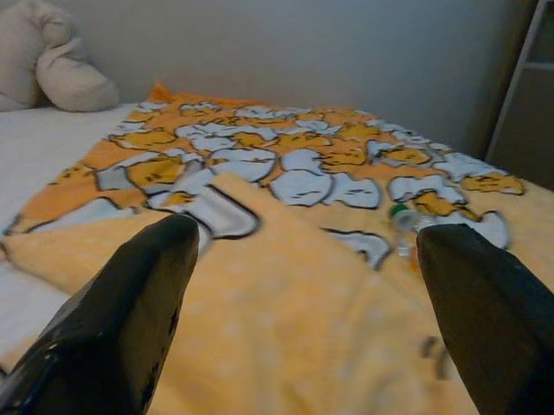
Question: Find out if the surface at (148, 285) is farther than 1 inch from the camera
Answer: yes

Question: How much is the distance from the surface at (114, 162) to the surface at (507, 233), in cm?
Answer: Somewhere around 63.8 centimetres.

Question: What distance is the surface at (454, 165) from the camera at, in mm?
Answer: 696 millimetres from the camera.

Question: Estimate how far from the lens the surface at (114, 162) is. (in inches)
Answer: 25.5 inches or so.

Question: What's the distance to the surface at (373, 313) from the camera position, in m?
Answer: It's about 0.236 metres away.

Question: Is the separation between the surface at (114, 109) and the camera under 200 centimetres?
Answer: yes

